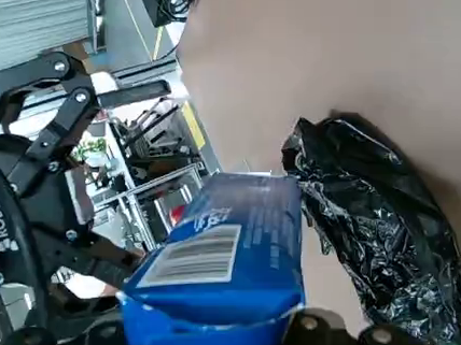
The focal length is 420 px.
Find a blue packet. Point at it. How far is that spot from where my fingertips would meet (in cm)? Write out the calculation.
Where the fingertips would meet: pixel (231, 285), depth ≈ 15.6 cm
Blue packet: pixel (208, 304), depth ≈ 9.8 cm
Forward = object depth - fingertip depth = 9.8 - 15.6 = -5.8 cm
Right of the fingertips ≈ -0.2 cm
Down from the fingertips ≈ -1.6 cm
Total distance = √(forward² + right² + down²) = √((-5.8)² + (-0.2)² + (-1.6)²) = 6.0 cm
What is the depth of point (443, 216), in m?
0.534
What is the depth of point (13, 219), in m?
0.207
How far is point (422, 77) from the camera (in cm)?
49.5
